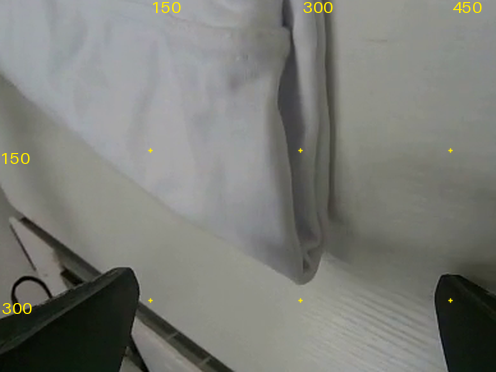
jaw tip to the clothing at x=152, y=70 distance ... 10.7 cm
